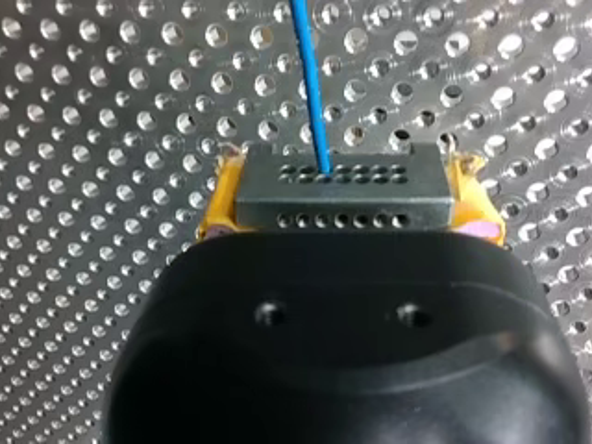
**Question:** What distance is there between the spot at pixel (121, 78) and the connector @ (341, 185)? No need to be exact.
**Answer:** 7 inches

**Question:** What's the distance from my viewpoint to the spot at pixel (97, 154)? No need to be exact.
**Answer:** 11 inches

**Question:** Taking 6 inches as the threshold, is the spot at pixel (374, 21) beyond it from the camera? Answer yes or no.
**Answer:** yes

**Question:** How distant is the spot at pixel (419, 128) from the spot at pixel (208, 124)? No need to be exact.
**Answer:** 4 inches

